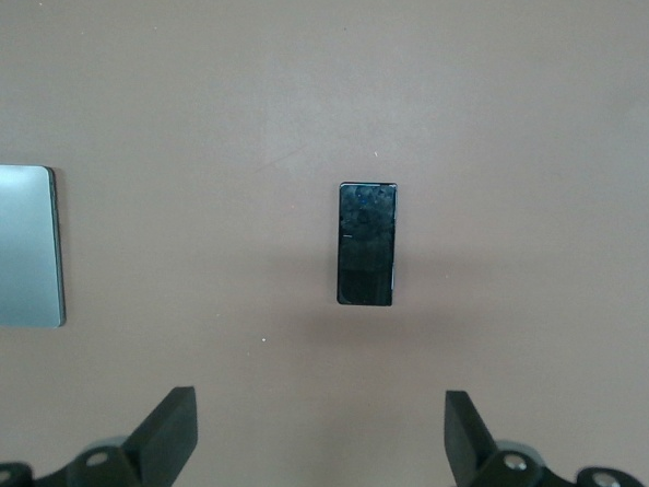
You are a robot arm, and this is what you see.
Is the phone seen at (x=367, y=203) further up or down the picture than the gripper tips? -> Up
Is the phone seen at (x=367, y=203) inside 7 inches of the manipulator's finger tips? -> No
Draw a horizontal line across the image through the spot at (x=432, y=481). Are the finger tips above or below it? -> Above
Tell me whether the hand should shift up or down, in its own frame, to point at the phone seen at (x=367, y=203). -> Up
